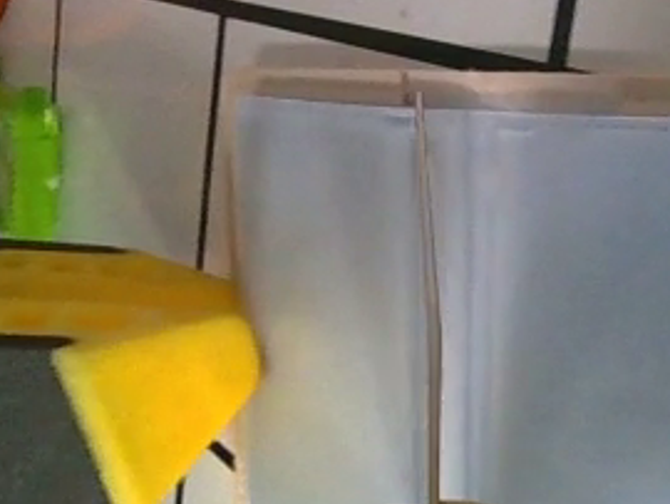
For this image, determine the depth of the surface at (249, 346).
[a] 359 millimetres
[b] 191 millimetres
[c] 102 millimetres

[b] 191 millimetres

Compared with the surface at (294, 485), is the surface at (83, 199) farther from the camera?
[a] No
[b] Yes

[b] Yes

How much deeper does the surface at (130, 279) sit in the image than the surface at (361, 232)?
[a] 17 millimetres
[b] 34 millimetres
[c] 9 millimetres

[b] 34 millimetres

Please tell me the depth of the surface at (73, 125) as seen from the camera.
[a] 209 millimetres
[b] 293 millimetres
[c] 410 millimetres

[b] 293 millimetres

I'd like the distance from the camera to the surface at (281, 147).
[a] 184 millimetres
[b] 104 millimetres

[a] 184 millimetres

